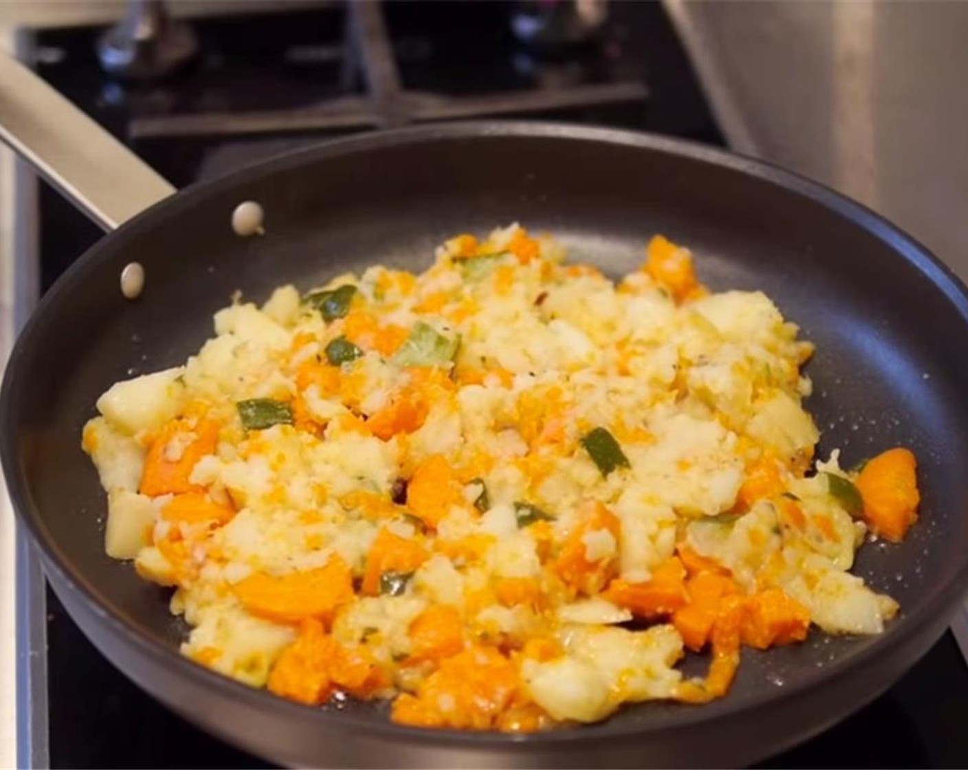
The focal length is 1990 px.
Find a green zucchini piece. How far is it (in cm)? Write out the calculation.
Location: (426, 348)
Endpoints: (393, 355), (459, 342)
Apparent size = √((459 − 393)² + (355 − 342)²) = 67 px
Real size ≈ 2.0 cm
Depth = focal length × real size / apparent size = 1990 × 2.0 / 67 = 59.4 cm
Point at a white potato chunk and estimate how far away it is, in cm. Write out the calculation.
Location: (630, 658)
Endpoints: (565, 641), (680, 673)
Apparent size = √((680 − 565)² + (673 − 641)²) = 119 px
Real size ≈ 3.0 cm
Depth = focal length × real size / apparent size = 1990 × 3.0 / 119 = 50.2 cm
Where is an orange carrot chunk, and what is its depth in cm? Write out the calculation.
Location: (463, 692)
Endpoints: (392, 718), (517, 672)
Apparent size = √((517 − 392)² + (718 − 672)²) = 133 px
Real size ≈ 3.2 cm
Depth = focal length × real size / apparent size = 1990 × 3.2 / 133 = 47.9 cm
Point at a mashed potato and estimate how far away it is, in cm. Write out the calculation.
Location: (495, 487)
Endpoints: (106, 481), (913, 493)
Apparent size = √((913 − 106)² + (493 − 481)²) = 807 px
Real size ≈ 21.9 cm
Depth = focal length × real size / apparent size = 1990 × 21.9 / 807 = 54.0 cm
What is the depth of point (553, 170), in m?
0.661
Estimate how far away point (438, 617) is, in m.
0.500
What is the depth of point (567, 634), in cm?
50.6
